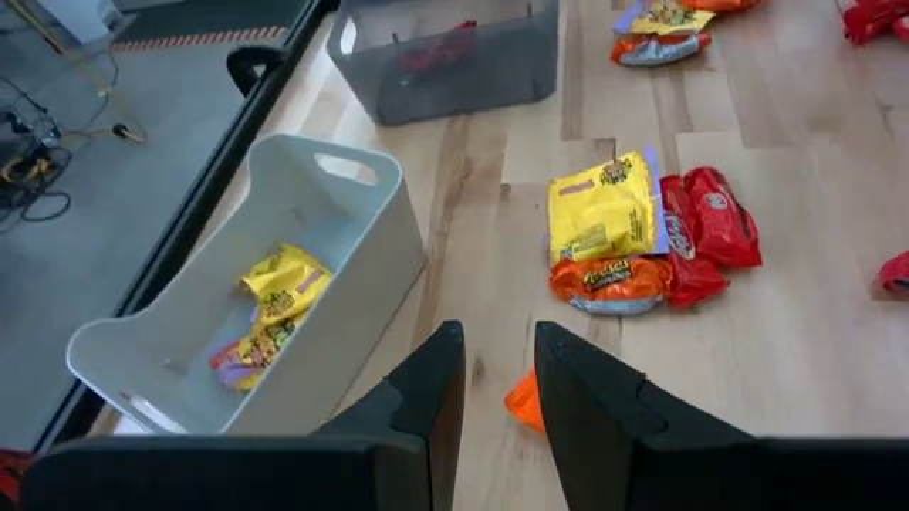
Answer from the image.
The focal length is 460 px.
Query: Determine if the yellow Sour Patch packet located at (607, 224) sits right or left of the white bin located at (137, 355) in the picture.
Result: Right
Query: Which way do we move the orange pack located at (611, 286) to line it up with the gripper, right or left in the photo?
Result: Left
Query: On screen, relative to the white bin located at (137, 355), is the yellow Sour Patch packet up or down?
Result: Up
